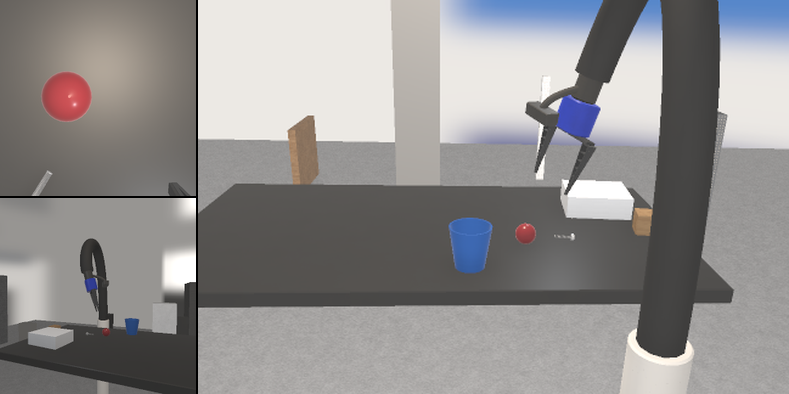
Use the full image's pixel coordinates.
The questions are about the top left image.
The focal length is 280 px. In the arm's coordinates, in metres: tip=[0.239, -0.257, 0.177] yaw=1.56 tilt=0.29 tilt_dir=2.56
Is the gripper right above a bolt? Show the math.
Bolt: pixel (42, 183)
Spot straight below the gripper: (51, 144)
Gap right in the image ~ -0.008 m
Gap up in the image ~ -0.033 m
Image right, in the arm's axes = (cos(yaw), sin(yaw)) = (cos(1.56), sin(1.56)) = (0.011, 1.000)
Image up, in the arm's axes = (-sin(yaw), cos(yaw)) = (-1.000, 0.011)
Move = gap right * image right + gap up * image up = -0.008 * (0.011, 1.000) + (-0.033) * (-1.000, 0.011) = (0.033, -0.008) m
Goal = tip + move = (0.239, -0.257) + (0.033, -0.008) = (0.272, -0.265) m
Distance to move = sqrt(0.033**2 + (-0.008)**2) = 0.034 m
Lined up (within 0.02 m)? 0.034 >= 0.02, so no
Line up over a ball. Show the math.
Ball: pixel (66, 96)
Spot straight below the gripper: (51, 144)
Gap right in the image ~ 0.011 m
Gap up in the image ~ 0.043 m
Image right, in the arm's axes = (cos(yaw), sin(yaw)) = (cos(1.56), sin(1.56)) = (0.011, 1.000)
Image up, in the arm's axes = (-sin(yaw), cos(yaw)) = (-1.000, 0.011)
Move = gap right * image right + gap up * image up = 0.011 * (0.011, 1.000) + 0.043 * (-1.000, 0.011) = (-0.043, 0.011) m
Goal = tip + move = (0.239, -0.257) + (-0.043, 0.011) = (0.196, -0.246) m
Distance to move = sqrt((-0.043)**2 + 0.011**2) = 0.044 m
Lined up already (within 0.02 m)? 0.044 >= 0.02, so no
